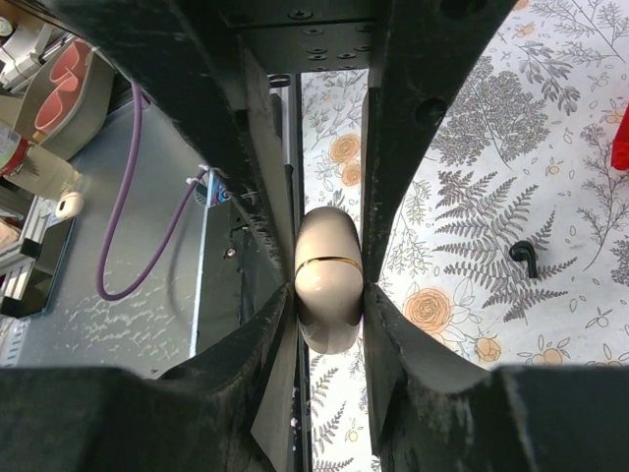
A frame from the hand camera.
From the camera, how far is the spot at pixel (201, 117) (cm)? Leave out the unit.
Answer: 10.2
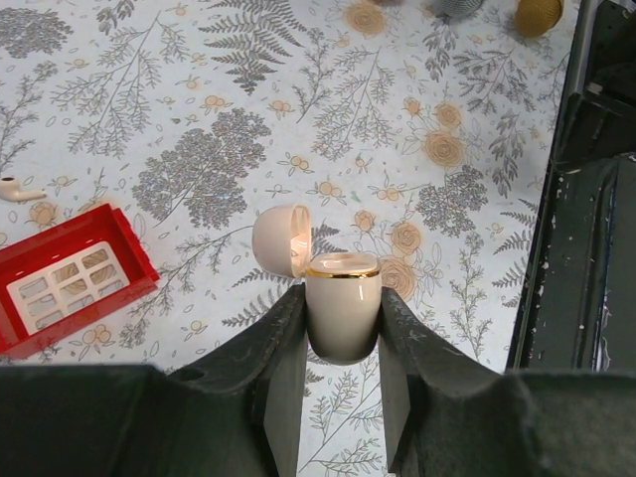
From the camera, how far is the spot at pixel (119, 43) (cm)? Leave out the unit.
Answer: 40.5
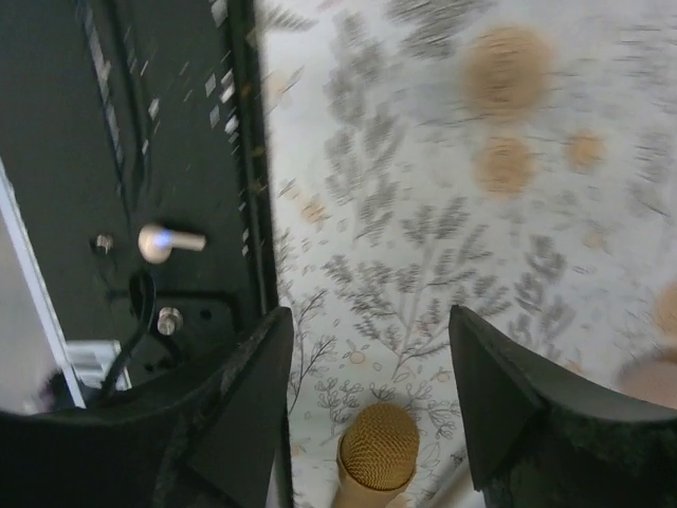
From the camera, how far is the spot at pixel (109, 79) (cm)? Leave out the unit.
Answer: 21.8
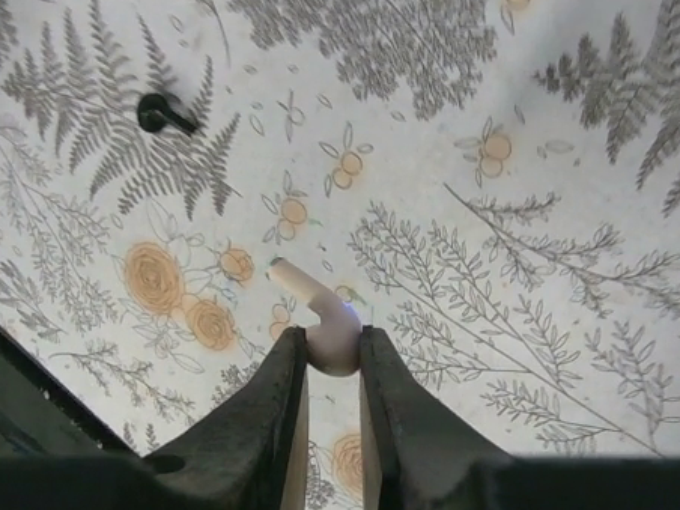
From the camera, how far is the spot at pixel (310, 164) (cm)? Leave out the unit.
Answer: 28.1
